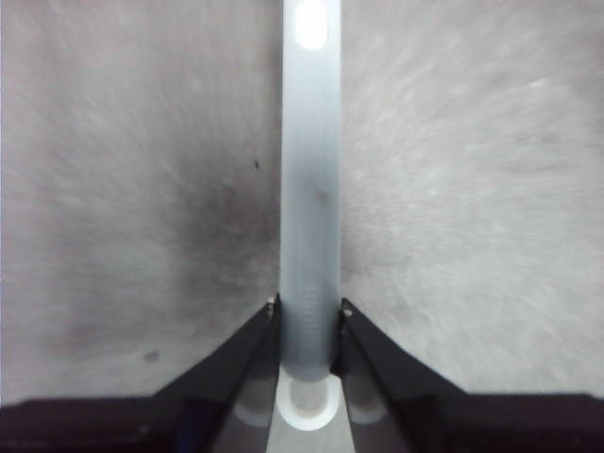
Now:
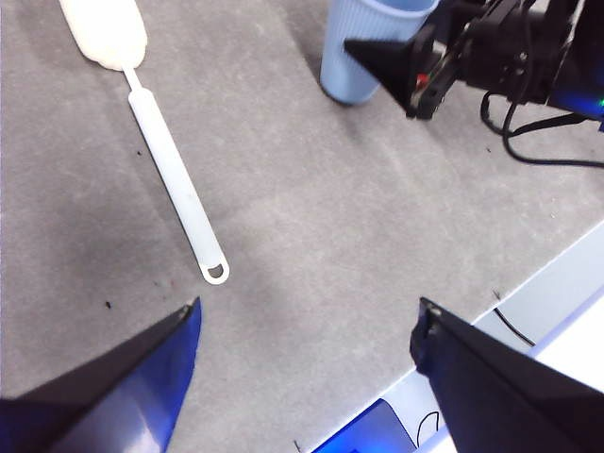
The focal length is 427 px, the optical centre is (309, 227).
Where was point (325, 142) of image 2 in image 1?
[497, 213]
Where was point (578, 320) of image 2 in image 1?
out of view
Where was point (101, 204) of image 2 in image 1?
[197, 220]
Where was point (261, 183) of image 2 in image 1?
[397, 248]
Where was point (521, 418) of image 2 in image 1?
on the gripper
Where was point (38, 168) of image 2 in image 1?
[143, 156]
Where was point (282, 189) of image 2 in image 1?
[422, 263]
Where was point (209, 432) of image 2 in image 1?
out of view
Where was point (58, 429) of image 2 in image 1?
on the gripper
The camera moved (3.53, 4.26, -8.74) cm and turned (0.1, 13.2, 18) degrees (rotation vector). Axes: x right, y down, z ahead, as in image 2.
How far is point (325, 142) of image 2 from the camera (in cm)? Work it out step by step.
Same point in image 1: (497, 213)
Lens distortion: small
Without the rotation = (497, 213) rotated by (-0.1, -13.2, -18) degrees = (378, 176)
Parallax in x = 378 − 325 = 53 px
Pixels from centre = 378 − 309 = 69 px
Depth = (focal length × move right − pixels from centre × move ahead) ÷ parallax = (427 × 3.53 − 69 × (-8.74)) ÷ 53 = (1507.31 − (-603.06)) ÷ 53 = 2110.37 ÷ 53 = 39.8 cm
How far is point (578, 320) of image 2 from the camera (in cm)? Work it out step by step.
Same point in image 1: out of view, so can't triangulate
Depth ≈ 41.2 cm
